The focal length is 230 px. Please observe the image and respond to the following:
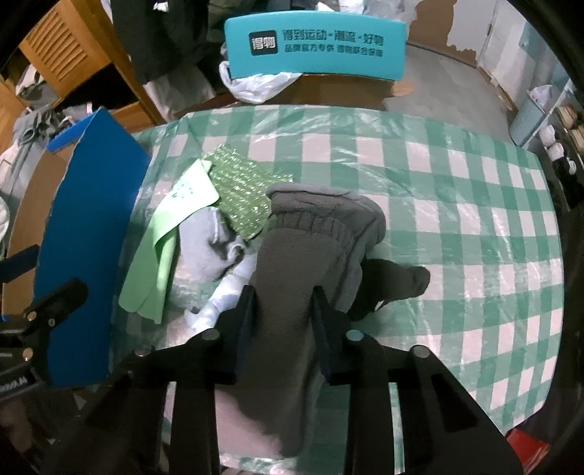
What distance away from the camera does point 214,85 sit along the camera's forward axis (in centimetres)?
64.6

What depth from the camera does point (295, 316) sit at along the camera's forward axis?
112mm

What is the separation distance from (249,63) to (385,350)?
469 mm

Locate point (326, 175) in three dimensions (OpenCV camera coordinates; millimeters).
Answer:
(45, -62, 222)

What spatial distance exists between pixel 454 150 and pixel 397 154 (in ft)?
0.28

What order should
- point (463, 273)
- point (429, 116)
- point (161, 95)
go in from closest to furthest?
point (463, 273)
point (161, 95)
point (429, 116)

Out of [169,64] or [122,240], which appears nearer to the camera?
[122,240]

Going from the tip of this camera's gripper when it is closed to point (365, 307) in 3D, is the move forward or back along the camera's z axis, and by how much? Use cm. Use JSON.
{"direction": "forward", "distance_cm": 4.3}

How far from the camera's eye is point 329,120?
0.23 m

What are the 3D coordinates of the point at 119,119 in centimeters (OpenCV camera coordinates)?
(-66.1, -47.3, 64.2)

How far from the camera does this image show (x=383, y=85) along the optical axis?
36.4 centimetres

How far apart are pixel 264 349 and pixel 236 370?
0.147 feet

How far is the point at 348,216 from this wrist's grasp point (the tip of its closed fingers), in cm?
6.5

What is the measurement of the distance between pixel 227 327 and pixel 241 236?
0.13m

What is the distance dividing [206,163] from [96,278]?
0.598ft

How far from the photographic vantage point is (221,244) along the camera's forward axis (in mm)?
179

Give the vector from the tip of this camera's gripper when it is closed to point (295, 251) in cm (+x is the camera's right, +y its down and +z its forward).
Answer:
(0.6, -2.8, 0.2)

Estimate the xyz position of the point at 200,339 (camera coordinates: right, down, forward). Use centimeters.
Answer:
(-3.0, 3.8, 7.3)

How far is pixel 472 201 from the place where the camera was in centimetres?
19.1

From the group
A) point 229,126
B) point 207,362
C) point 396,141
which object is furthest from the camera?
point 229,126

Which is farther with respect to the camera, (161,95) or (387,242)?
(161,95)

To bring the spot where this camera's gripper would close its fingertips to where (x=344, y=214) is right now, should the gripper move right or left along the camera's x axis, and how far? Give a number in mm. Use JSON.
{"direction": "right", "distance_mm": 38}

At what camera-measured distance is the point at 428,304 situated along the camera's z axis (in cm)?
17.5

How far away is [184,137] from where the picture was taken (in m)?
0.24

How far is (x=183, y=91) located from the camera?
58.4 centimetres

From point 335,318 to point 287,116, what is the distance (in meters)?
0.23

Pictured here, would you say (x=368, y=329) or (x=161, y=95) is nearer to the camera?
(x=368, y=329)
